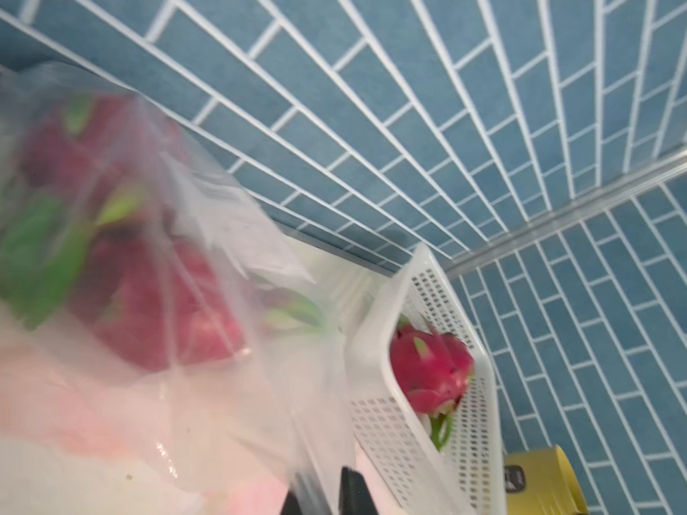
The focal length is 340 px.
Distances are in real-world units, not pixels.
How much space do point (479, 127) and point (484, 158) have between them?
0.213 feet

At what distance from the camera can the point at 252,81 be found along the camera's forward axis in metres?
0.300

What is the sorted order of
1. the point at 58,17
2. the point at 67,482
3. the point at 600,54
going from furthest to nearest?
the point at 600,54, the point at 58,17, the point at 67,482

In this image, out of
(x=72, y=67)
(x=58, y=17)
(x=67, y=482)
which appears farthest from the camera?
(x=72, y=67)

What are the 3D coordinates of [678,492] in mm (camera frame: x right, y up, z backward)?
(520, -343, -533)

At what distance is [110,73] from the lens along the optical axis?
0.262 metres

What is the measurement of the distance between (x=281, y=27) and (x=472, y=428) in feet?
1.716

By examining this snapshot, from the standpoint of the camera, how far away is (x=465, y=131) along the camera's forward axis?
1.406 feet

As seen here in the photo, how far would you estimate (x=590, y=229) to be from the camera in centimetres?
67.9

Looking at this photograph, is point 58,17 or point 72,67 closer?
point 58,17

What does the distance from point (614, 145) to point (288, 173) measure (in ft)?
1.629

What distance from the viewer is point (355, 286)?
55.2 cm

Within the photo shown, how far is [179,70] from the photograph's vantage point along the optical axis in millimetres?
276

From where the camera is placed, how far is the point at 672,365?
57.2 cm

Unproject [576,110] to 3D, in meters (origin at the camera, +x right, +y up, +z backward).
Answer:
(0.287, 0.168, -0.451)

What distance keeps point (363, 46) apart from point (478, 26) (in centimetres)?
10.4

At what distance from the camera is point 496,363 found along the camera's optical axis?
719mm

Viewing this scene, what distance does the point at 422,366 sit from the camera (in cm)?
44.8

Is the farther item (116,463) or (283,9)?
(283,9)

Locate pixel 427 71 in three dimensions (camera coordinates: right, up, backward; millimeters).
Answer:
(79, 164, -341)

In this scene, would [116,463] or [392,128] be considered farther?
[392,128]

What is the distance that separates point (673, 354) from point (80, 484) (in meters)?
0.793

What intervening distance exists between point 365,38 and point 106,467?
1.148ft
